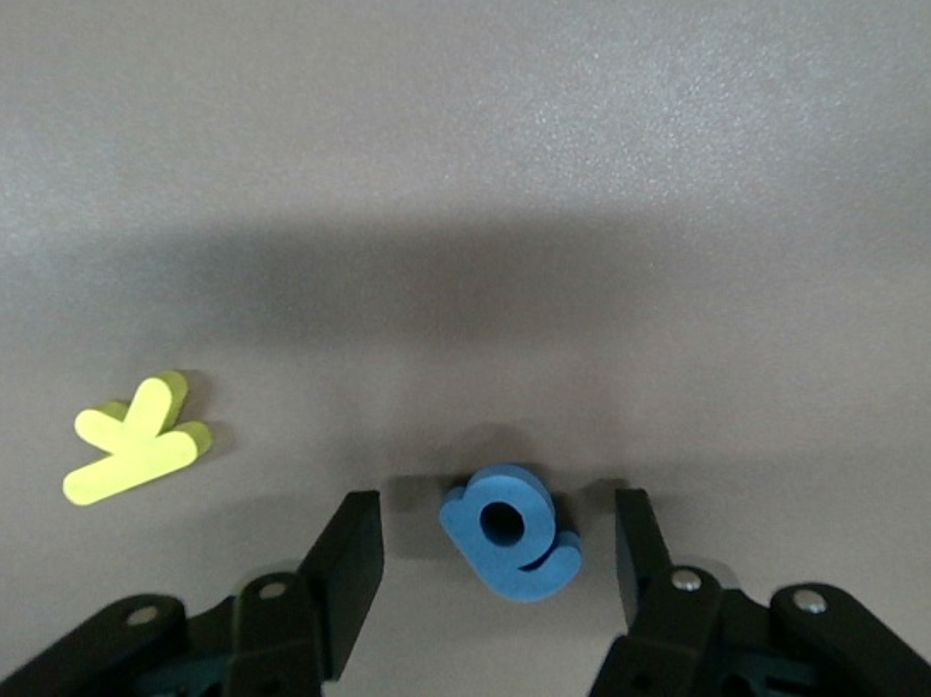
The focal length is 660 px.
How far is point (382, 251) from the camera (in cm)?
15.0
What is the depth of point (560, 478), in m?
0.16
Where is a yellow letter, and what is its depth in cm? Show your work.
Pixel: (138, 452)
Opposite edges: (109, 400), (146, 483)
Size in the image = √((146 − 109)² + (483 − 400)²) = 91 px
Real size ≈ 2.2 cm
Distance = focal length × real size ÷ size in the image = 660 × 2.2 ÷ 91 = 16.0 cm
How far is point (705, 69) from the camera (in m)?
0.14
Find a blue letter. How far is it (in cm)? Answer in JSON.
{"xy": [507, 532], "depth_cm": 15.9}
